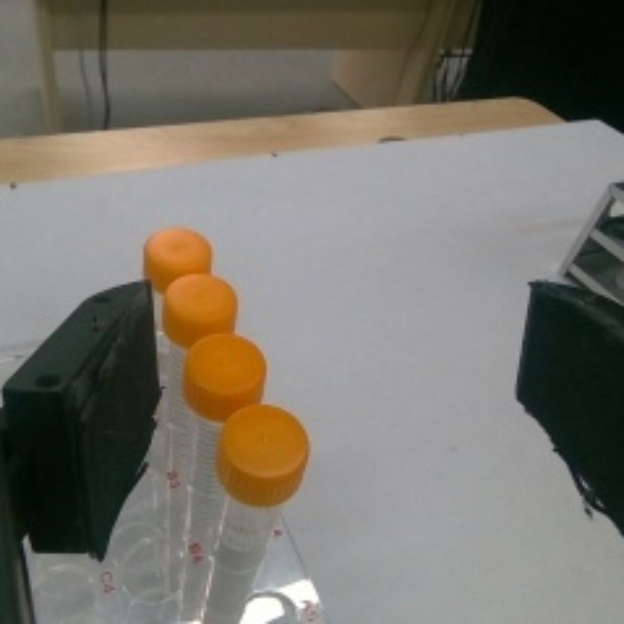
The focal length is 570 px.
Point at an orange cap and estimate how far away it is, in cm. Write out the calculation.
Location: (265, 439)
Endpoints: (263, 405), (263, 505)
Size in pixels = 505 - 405 = 100 px
Physical size ≈ 2.2 cm
Distance from the camera = focal length · physical size / size in pixels = 570 · 2.2 / 100 = 12.5 cm
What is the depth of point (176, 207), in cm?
39.1
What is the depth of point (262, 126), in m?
0.539
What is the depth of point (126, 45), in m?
1.427
